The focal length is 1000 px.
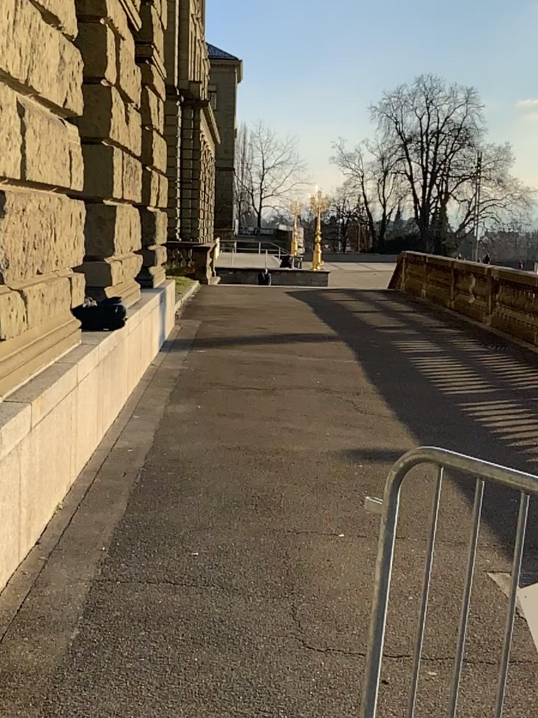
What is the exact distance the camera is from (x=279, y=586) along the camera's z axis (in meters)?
4.39

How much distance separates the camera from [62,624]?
391 centimetres

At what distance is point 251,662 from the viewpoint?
3689 mm

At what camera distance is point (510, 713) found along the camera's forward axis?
3387 mm

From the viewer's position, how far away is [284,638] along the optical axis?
3.90 metres

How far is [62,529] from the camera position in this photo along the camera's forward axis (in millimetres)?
4950

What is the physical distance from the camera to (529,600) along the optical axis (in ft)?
7.13
